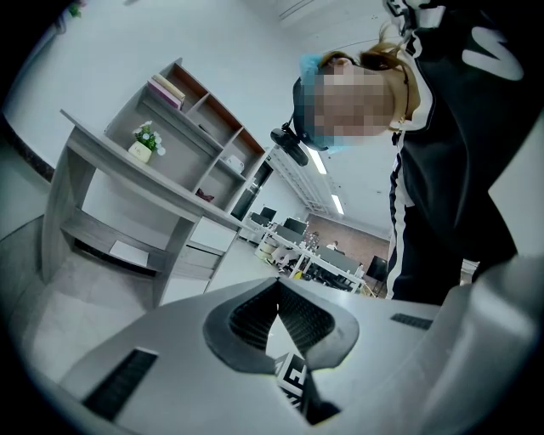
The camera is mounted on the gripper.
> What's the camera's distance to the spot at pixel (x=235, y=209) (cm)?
401.1
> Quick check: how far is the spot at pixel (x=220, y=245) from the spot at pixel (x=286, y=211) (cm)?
457.6
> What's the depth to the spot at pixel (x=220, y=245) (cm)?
60.8
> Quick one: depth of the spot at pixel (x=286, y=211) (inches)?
201.2
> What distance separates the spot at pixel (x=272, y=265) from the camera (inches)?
124.5
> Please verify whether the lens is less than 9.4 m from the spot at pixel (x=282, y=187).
Yes.
